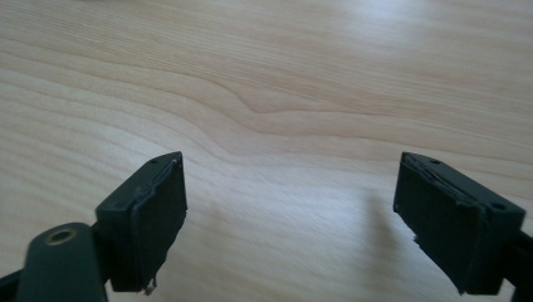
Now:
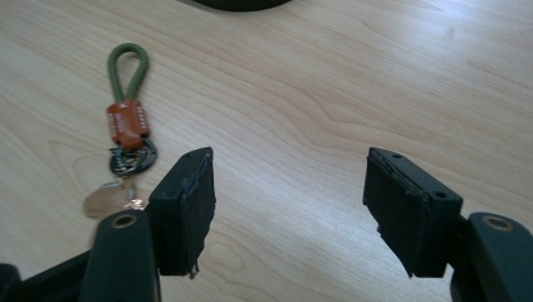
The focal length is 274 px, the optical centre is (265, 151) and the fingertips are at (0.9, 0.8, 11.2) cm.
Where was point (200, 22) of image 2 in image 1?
[63, 14]
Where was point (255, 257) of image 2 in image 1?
out of view
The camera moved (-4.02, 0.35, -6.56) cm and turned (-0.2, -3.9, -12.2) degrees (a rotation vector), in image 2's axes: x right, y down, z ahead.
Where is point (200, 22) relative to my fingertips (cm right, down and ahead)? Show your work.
In image 1: (63, 14)
Lens distortion: small
With the camera's turn undone = (63, 14) rotated by (0.2, 3.9, 12.2) degrees = (122, -18)
Parallax in x = 122 - 200 = -78 px
Pixels from centre = 122 - 265 = -143 px
Depth = (focal length · move right - pixels from centre · move ahead) / parallax = (274 · (-4.02) - (-143) · (-6.56)) / (-78) = (-1101.48 - 938.08) / (-78) = -2039.56 / (-78) = 26.1 cm
Right of the camera ≈ -6.3 cm
Down from the camera ≈ -12.5 cm
Offset = (right, down, depth) - fingertips = (-6.3, -12.5, 26.1) - (0.9, 0.8, 11.2) = (-7.2, -13.3, 14.9) cm
If I closed now, would that point be between the fingertips? no
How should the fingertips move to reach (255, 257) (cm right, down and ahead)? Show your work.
In image 1: out of view, so can't triangulate
Estimated depth ≈ 16.4 cm
Right of the camera = (x - centre x) · depth / focal length = (255 - 265) · 16.4 / 274 = -0.6 cm
Down from the camera = (y - centre y) · depth / focal length = (257 - 151) · 16.4 / 274 = 6.3 cm
Offset = (right, down, depth) - fingertips = (-0.6, 6.3, 16.4) - (0.9, 0.8, 11.2) = (-1.5, 5.5, 5.2) cm
If I closed now, would that point be between the fingertips? no
